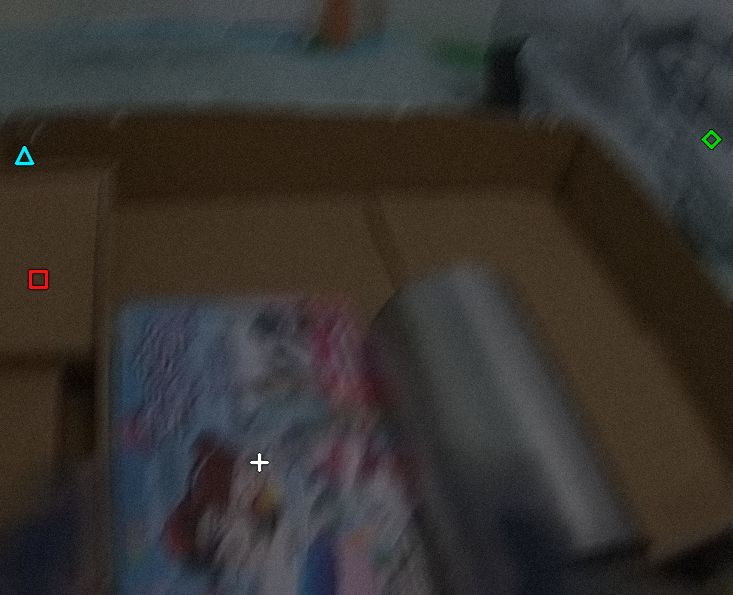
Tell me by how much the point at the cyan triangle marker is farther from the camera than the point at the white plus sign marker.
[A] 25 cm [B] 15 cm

B

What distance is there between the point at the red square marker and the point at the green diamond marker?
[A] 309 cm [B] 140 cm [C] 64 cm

C

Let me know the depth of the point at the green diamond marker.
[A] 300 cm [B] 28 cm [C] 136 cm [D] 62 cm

D

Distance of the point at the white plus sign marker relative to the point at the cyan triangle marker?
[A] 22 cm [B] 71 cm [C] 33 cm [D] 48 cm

C

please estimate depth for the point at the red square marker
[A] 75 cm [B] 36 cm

B

